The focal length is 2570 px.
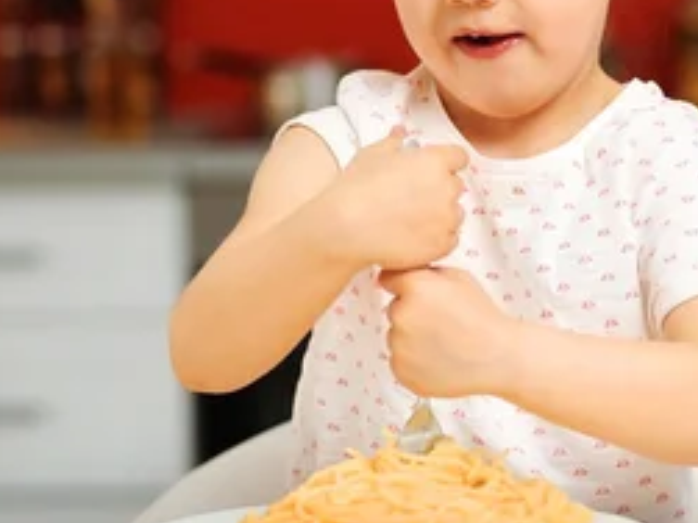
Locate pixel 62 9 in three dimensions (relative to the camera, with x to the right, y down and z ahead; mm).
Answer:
(-417, -366, 3753)

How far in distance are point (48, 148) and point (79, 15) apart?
0.57m

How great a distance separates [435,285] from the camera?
3.95 ft

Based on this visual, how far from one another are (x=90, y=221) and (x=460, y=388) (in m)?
2.06

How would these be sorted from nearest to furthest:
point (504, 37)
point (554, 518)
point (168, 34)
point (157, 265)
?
point (554, 518) < point (504, 37) < point (157, 265) < point (168, 34)

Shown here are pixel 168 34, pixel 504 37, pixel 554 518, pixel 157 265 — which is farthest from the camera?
pixel 168 34

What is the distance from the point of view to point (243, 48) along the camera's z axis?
12.4 ft

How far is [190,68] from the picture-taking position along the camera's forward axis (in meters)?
3.79

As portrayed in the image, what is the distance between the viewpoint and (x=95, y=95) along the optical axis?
3723 mm

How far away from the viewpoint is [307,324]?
1329 mm

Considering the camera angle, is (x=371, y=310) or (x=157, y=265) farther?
(x=157, y=265)

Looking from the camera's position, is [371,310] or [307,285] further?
[371,310]

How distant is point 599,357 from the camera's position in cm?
121

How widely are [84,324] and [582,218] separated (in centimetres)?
174

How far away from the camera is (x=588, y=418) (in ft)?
3.98

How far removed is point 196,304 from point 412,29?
193mm

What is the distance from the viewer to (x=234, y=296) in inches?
52.1

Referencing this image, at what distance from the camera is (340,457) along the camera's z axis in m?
1.59

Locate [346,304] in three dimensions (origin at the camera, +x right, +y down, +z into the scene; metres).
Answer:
(0.00, 0.03, 1.63)

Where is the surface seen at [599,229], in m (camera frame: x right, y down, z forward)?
(0.15, -0.02, 1.53)

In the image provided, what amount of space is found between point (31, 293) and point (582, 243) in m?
1.77

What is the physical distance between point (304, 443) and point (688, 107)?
12.4 inches

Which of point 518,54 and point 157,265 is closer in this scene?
point 518,54
